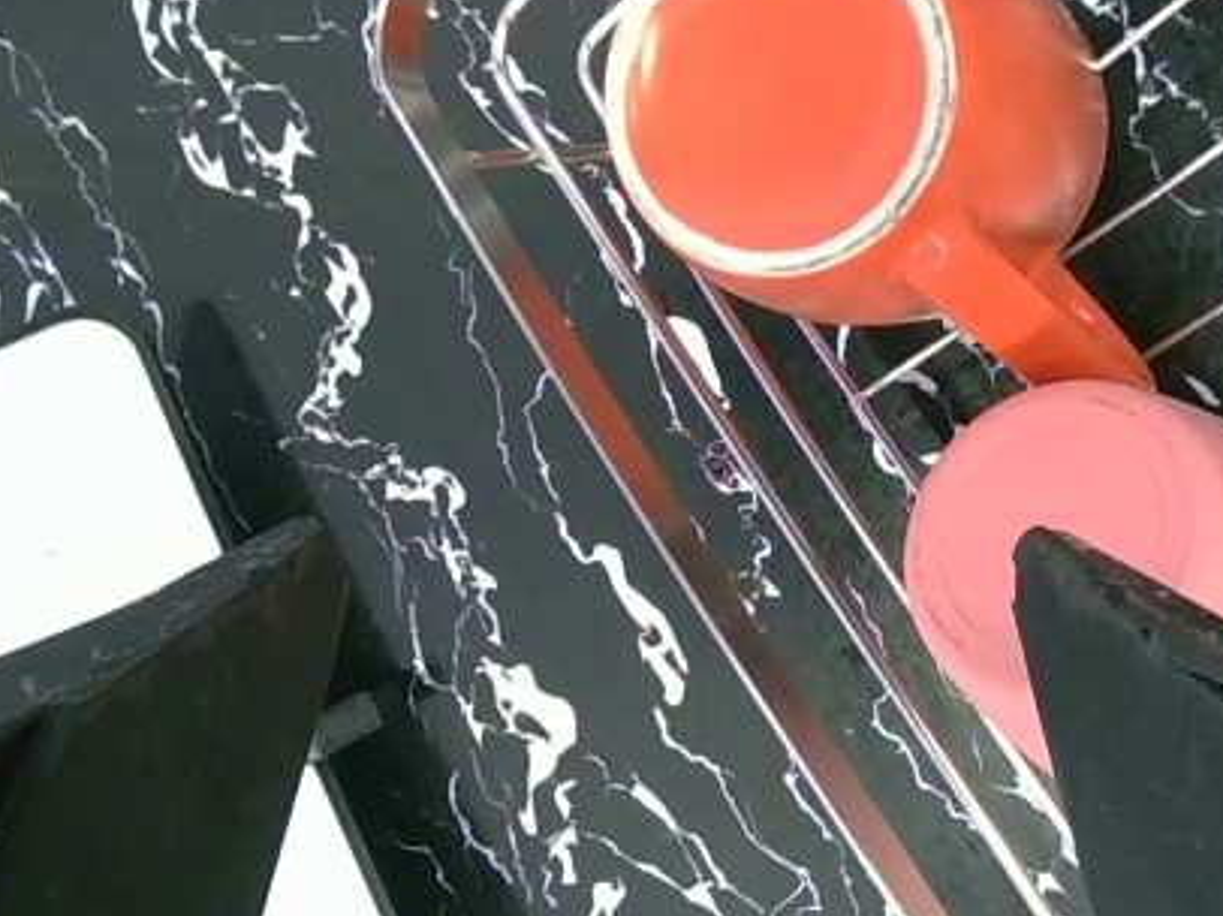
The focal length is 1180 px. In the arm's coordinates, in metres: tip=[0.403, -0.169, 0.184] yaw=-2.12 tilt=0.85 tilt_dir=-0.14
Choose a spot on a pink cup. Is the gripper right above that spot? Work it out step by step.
Pink cup: pixel (1128, 468)
Where the gripper would land: (959, 419)
Error right in the picture: about 0.050 m
Error up in the picture: about 0.008 m, after correcting for the viewing angle (in raw pixels, the point is below the landing spot)
Picture right, in the arm's axes = (cos(yaw), sin(yaw)) = (cos(-2.12), sin(-2.12)) = (-0.522, -0.853)
Picture up, in the arm's axes = (-sin(yaw), cos(yaw)) = (0.853, -0.522)
Move = error right * picture right + error up * picture up = 0.050 * (-0.522, -0.853) + 0.008 * (0.853, -0.522) = (-0.019, -0.047) m
New position = tip + move = (0.403, -0.169) + (-0.019, -0.047) = (0.384, -0.216) m
Distance to move = sqrt((-0.019)^2 + (-0.047)^2) = 0.051 m
Lined up (within 0.02 m)? 0.051 >= 0.02, so no
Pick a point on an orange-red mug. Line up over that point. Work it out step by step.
Orange-red mug: pixel (853, 103)
Where the gripper would land: (959, 419)
Error right in the picture: about 0.009 m, after correcting for the viewing angle (in raw pixels, the point is left of the landing spot)
Error up in the picture: about 0.062 m
Picture right, in the arm's axes = (cos(yaw), sin(yaw)) = (cos(-2.12), sin(-2.12)) = (-0.522, -0.853)
Picture up, in the arm's axes = (-sin(yaw), cos(yaw)) = (0.853, -0.522)
Move = error right * picture right + error up * picture up = 0.009 * (-0.522, -0.853) + 0.062 * (0.853, -0.522) = (0.048, -0.040) m
New position = tip + move = (0.403, -0.169) + (0.048, -0.040) = (0.451, -0.209) m
Distance to move = sqrt(0.048^2 + (-0.040)^2) = 0.062 m
Lined up before the move (within 0.02 m)? 0.062 >= 0.02, so no
